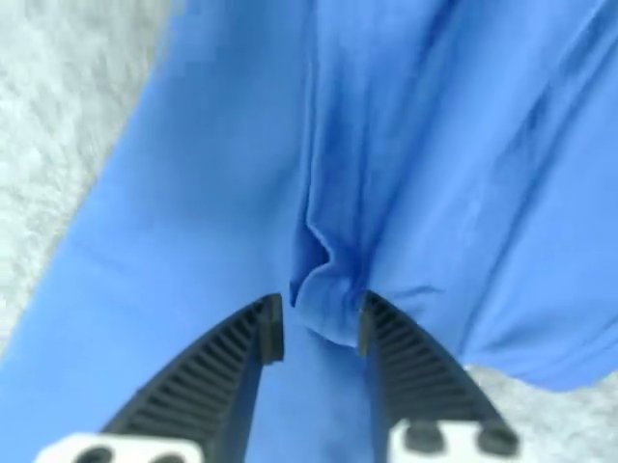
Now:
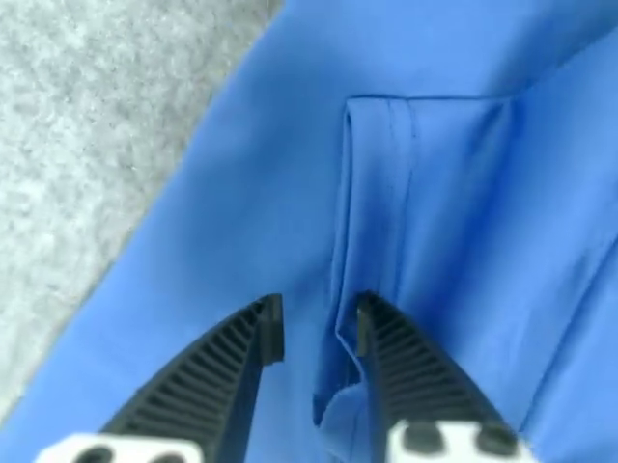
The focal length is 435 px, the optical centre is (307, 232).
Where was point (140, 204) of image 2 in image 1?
[119, 115]
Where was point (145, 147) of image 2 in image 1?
[118, 56]
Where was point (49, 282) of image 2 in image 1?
[40, 199]
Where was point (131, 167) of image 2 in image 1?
[107, 79]
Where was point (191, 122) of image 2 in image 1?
[161, 28]
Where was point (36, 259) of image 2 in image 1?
[24, 178]
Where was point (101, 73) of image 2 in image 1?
out of view
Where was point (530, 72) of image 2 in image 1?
out of view
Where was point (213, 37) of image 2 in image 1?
out of view
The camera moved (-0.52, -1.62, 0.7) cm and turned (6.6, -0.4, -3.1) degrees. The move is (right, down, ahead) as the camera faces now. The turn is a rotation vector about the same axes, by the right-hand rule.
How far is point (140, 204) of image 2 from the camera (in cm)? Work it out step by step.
Same point in image 1: (119, 115)
Lens distortion: small
With the camera's turn undone = (119, 115) rotated by (-6.6, 0.4, 3.1) degrees = (132, 158)
Parallax in y = 158 - 204 = -46 px
Pixels from centre = 158 - 232 = -74 px
Depth = (focal length * move down - pixels from centre * move ahead) / parallax = (435 * (-1.62) - (-74) * 0.7) / (-46) = (-704.7 - (-51.8)) / (-46) = -652.9 / (-46) = 14.2 cm
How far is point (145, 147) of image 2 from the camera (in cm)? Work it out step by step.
Same point in image 1: (118, 56)
Lens distortion: small
With the camera's turn undone = (118, 56) rotated by (-6.6, 0.4, 3.1) degrees = (137, 103)
Parallax in y = 103 - 147 = -44 px
Pixels from centre = 103 - 232 = -129 px
Depth = (focal length * move down - pixels from centre * move ahead) / parallax = (435 * (-1.62) - (-129) * 0.7) / (-44) = (-704.7 - (-90.3)) / (-44) = -614.4 / (-44) = 14.0 cm
